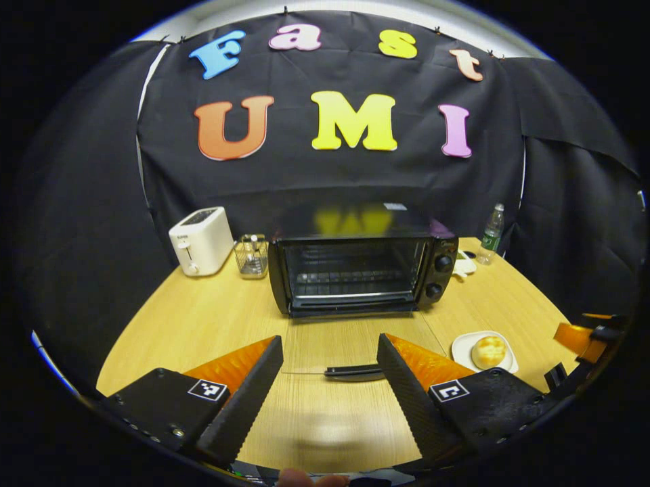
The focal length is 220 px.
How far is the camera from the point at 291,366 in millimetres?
299

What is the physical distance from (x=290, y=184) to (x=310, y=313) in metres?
0.565

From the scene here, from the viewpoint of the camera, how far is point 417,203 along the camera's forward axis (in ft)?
2.691

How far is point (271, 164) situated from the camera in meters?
0.732

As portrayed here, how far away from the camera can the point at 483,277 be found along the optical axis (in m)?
0.483

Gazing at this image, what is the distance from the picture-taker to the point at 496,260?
56.1cm

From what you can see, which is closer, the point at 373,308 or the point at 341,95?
the point at 373,308

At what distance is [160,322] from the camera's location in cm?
35.0

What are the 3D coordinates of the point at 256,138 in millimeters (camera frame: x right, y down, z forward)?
(-254, -439, 680)

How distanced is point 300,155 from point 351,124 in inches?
9.55

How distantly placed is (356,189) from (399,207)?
0.341 meters

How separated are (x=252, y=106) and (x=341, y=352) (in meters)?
0.897

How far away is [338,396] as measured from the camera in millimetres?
243

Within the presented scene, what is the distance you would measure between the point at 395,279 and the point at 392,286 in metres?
0.029

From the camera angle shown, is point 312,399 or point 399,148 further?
point 399,148

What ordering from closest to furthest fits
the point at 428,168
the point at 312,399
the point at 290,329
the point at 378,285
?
the point at 312,399 → the point at 290,329 → the point at 378,285 → the point at 428,168

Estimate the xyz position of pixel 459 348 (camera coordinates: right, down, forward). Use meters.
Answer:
(0.238, 0.213, 0.288)

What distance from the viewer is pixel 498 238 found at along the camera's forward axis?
19.48 inches

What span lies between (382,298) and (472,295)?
0.246 metres

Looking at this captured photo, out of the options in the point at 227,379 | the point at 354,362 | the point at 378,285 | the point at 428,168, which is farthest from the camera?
the point at 428,168

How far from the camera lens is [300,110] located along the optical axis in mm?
656

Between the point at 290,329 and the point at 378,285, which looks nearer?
the point at 290,329

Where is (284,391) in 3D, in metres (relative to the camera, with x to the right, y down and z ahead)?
(-0.065, 0.255, 0.250)
